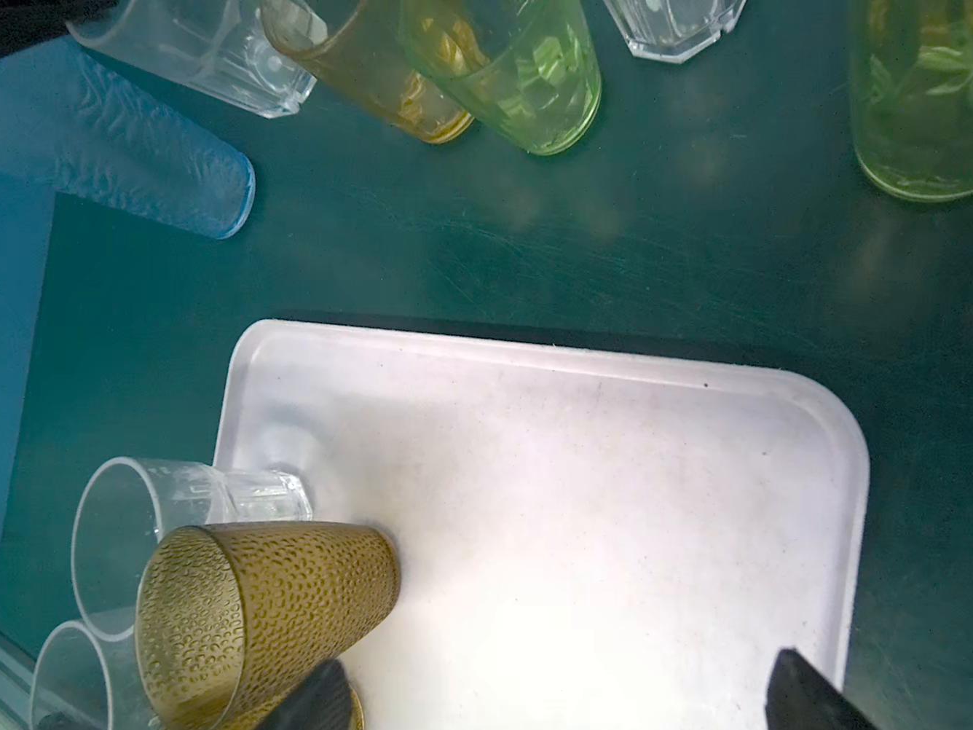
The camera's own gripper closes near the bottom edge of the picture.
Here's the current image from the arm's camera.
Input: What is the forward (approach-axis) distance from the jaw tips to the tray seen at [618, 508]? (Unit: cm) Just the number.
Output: 11.9
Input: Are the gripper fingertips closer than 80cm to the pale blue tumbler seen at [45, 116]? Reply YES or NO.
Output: YES.
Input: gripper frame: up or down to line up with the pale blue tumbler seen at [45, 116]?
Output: up
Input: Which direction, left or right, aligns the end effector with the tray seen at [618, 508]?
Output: right
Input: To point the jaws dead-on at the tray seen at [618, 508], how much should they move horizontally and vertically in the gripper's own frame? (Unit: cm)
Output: right by 3.6, down by 5.4
